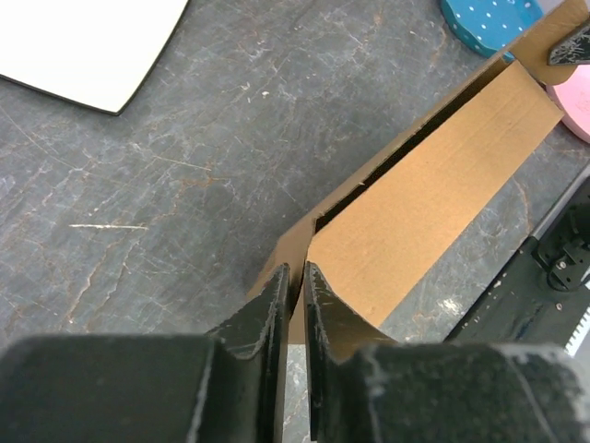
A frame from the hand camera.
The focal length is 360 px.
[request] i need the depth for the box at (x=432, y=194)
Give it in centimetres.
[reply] I'd estimate 22.7 centimetres.
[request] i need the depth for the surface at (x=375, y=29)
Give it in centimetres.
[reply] I'd estimate 51.8 centimetres.
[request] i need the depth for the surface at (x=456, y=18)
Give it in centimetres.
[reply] I'd estimate 53.9 centimetres.
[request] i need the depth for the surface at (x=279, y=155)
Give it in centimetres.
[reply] I'd estimate 41.3 centimetres.
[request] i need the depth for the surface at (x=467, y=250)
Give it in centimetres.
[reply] I'd estimate 44.4 centimetres.
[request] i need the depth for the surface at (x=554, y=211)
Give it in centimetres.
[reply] I'd estimate 50.2 centimetres.
